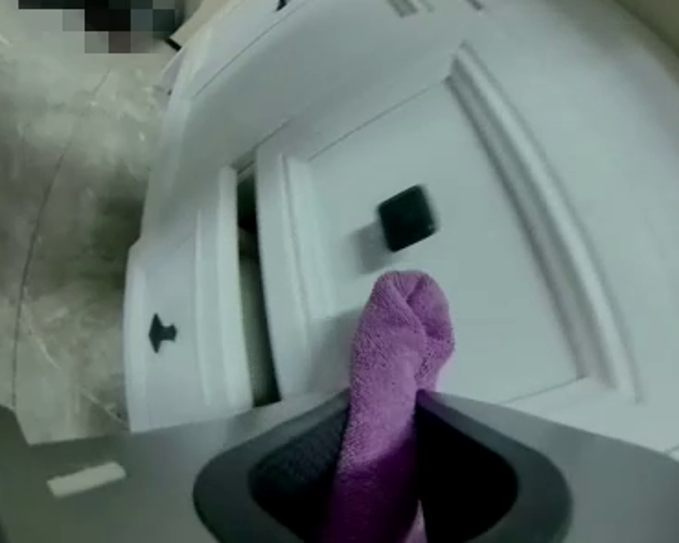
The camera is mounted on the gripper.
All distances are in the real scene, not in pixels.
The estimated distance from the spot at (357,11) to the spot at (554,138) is 244 millimeters.
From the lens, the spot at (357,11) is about 217 millimeters away.
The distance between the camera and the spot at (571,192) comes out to 98 millimeters.
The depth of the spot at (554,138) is 104 millimeters.
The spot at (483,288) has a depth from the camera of 120 millimeters.
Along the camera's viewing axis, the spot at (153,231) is 328 millimeters out.
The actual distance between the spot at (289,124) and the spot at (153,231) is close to 228 millimeters.
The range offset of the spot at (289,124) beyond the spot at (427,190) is 80 millimeters.
